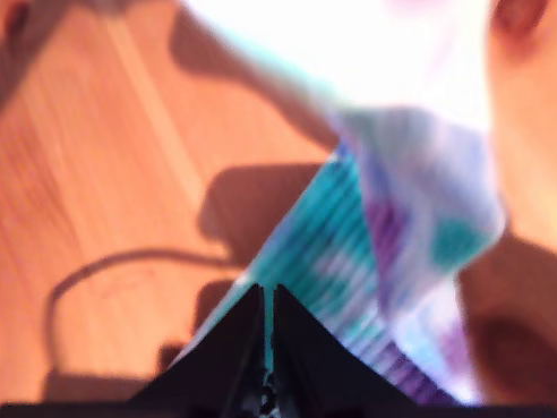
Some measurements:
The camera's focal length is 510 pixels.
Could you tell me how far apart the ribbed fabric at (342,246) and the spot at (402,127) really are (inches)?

1.6 inches.

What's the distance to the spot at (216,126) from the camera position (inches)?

6.9 inches.

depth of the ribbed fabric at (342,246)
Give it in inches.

5.9 inches.

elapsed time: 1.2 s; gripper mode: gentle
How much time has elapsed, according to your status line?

The elapsed time is 1.2 s.

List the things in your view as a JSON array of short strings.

["tie-dyed fabric", "wooden surface", "shadows", "dark gripper parts"]

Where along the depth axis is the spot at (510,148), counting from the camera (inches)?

6.1 inches.

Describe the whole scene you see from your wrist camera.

A blurry close-up shows tie-dyed fabric in teal, purple and white over an orange-brown wooden surface. Part of the fabric is ribbed, and the upper part is washed out by bright light. Shadows fall across the wood, and dark shapes sit at the bottom edge.

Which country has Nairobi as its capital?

Kenya

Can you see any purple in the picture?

Yes, there is purple in it.

